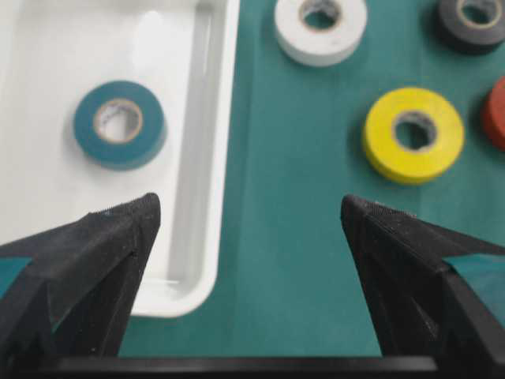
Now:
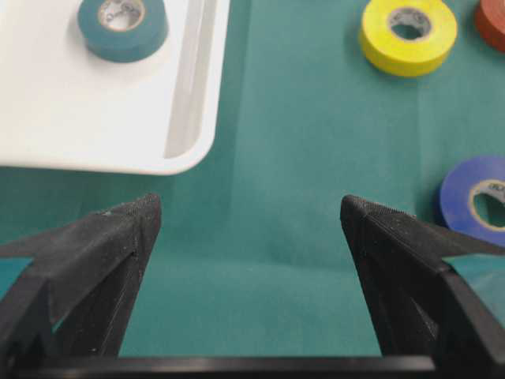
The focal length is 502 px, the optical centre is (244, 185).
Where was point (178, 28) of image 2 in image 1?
[176, 130]
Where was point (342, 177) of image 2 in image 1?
[343, 298]
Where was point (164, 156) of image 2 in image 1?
[165, 279]
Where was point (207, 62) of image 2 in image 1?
[206, 188]
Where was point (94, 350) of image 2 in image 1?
on the gripper
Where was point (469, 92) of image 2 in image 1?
[473, 202]
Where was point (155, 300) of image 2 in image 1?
out of view
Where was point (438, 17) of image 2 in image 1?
[444, 123]
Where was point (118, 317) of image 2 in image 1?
on the gripper
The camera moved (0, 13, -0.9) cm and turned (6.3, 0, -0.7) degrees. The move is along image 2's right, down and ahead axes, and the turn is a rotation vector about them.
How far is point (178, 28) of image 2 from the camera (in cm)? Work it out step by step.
Same point in image 1: (176, 130)
Lens distortion: small
Corrected for the turn = (176, 130) rotated by (-6.3, 0, 0.7) degrees = (177, 185)
Disparity in y = 185 - 28 = 157 px
Pixels from centre = 185 - 185 = 0 px
Depth = (focal length × move down - pixels from centre × move ahead) / disparity = (502 × 13 - 0 × (-0.9)) / 157 = (6526 - 0) / 157 = 6526 / 157 = 41.6 cm
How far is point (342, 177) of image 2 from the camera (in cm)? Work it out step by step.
Same point in image 1: (343, 298)
Lens distortion: small
Corrected for the turn = (343, 298) rotated by (-6.3, 0, 0.7) degrees = (344, 359)
Disparity in y = 359 - 177 = 182 px
Pixels from centre = 359 - 185 = 174 px
Depth = (focal length × move down - pixels from centre × move ahead) / disparity = (502 × 13 - 174 × (-0.9)) / 182 = (6526 - (-156.6)) / 182 = 6682.6 / 182 = 36.7 cm
